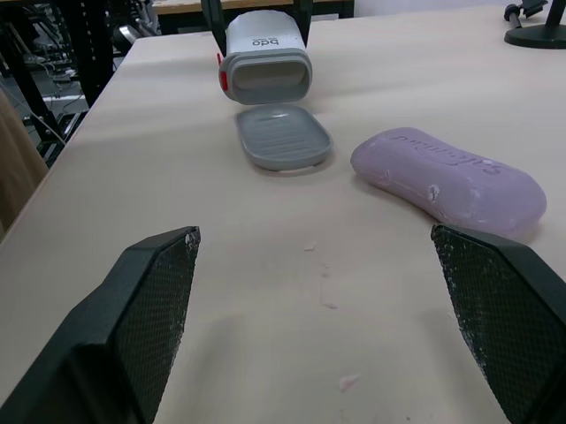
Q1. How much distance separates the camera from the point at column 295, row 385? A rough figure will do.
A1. 108 mm.

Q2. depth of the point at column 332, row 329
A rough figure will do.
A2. Estimated at 124 mm.

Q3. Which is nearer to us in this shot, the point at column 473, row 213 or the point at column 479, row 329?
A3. Going with the point at column 479, row 329.

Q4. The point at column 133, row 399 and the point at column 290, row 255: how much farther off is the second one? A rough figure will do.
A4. Estimated 97 mm.

